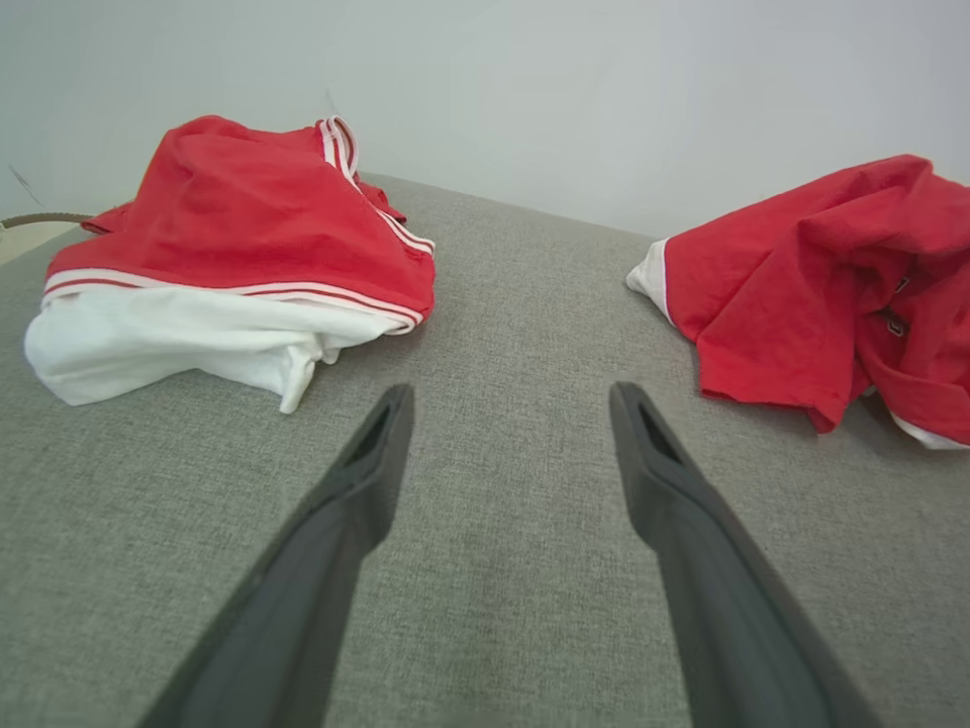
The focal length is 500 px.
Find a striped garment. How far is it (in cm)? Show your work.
Position in the image: (254, 234)
Edge pixels: (59, 398), (360, 180)
Span in pixels = sqrt((360 - 59)^2 + (398 - 180)^2) = 372 px
Physical span: about 16.2 cm
Depth = focal length * physical span / span in pixels = 500 * 16.2 / 372 = 21.8 cm
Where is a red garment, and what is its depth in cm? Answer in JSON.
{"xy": [869, 283], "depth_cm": 23.4}
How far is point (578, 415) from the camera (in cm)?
22.5
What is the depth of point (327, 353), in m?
0.210
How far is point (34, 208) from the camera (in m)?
0.666
